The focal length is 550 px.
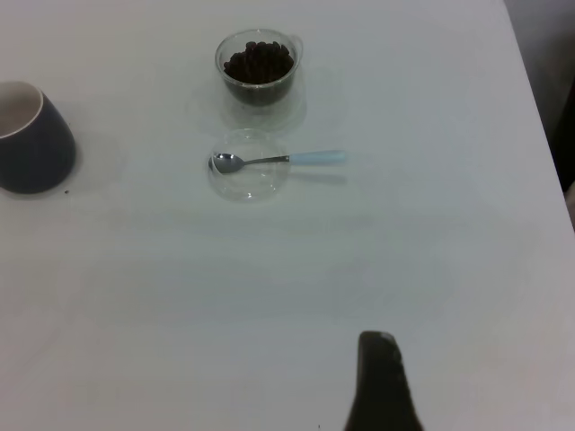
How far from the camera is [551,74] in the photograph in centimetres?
98.7

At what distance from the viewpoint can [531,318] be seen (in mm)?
488

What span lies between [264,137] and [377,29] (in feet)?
0.725

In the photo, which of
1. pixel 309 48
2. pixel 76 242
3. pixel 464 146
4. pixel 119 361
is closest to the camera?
pixel 119 361

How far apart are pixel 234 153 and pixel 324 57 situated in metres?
0.177

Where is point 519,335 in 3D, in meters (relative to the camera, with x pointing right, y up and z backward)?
(0.206, -0.100, -0.480)

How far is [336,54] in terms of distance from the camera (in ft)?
2.187

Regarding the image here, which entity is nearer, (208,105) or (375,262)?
(375,262)

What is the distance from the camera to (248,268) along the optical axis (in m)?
0.519

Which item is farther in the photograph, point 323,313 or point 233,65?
point 233,65

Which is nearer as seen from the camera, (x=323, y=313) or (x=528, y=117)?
(x=323, y=313)

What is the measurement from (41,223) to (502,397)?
17.89 inches

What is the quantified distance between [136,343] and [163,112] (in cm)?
27.0

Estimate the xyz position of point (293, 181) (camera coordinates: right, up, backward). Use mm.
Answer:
(11, 40, -570)

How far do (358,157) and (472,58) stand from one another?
8.06 inches

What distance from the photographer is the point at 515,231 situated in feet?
1.753

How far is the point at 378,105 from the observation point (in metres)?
0.623

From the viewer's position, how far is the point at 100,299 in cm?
50.5

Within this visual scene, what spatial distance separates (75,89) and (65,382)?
0.346 meters

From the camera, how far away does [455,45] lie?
670 mm

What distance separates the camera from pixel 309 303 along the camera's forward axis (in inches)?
19.66

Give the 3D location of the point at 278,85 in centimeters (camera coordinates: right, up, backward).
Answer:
(-0.4, 13.9, -56.3)

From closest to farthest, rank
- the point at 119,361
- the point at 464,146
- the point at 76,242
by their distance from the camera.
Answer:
the point at 119,361 → the point at 76,242 → the point at 464,146
